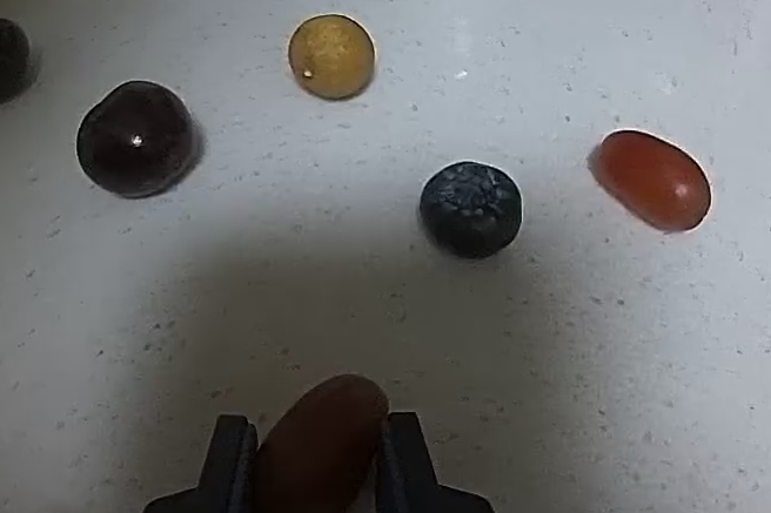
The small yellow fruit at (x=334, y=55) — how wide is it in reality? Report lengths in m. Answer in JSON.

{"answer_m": 0.022}

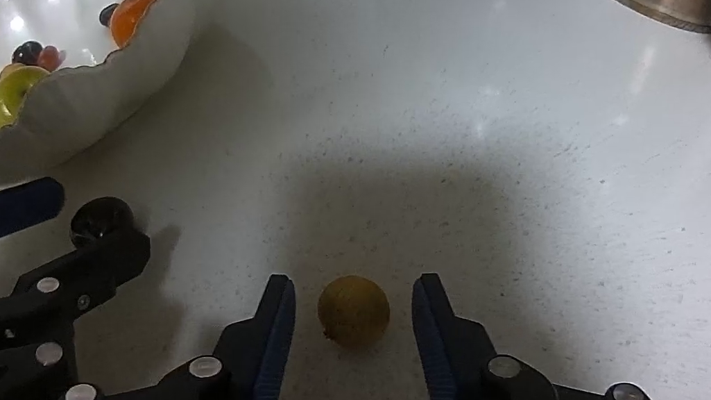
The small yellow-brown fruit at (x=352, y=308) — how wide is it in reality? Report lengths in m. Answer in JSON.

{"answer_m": 0.021}

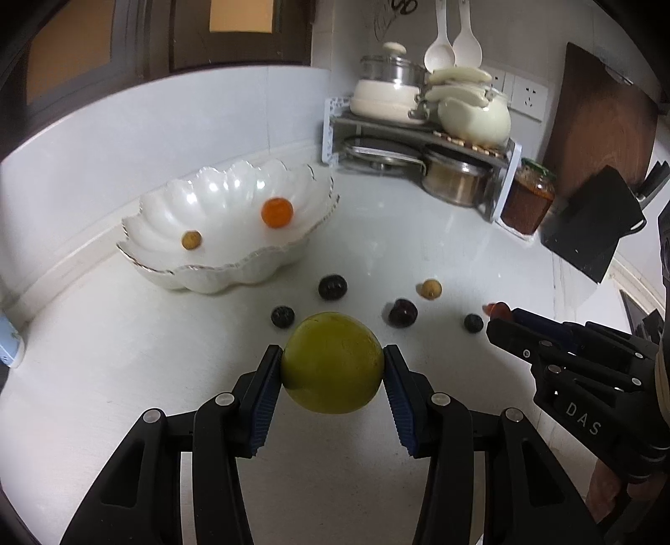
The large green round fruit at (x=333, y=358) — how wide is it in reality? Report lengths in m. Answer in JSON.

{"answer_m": 0.042}

